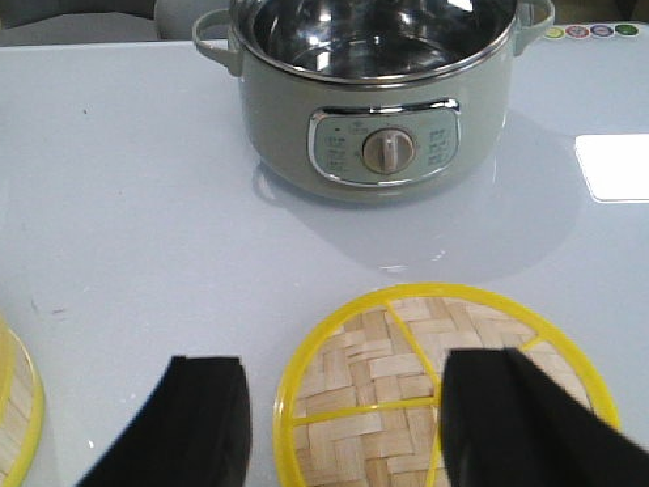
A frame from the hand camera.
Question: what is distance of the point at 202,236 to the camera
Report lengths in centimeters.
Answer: 56.4

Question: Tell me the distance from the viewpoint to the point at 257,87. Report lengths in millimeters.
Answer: 513

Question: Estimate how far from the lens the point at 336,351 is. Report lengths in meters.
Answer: 0.454

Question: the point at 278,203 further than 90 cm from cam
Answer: No

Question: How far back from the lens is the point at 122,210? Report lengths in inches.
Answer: 23.2

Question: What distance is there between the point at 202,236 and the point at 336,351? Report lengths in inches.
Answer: 7.1

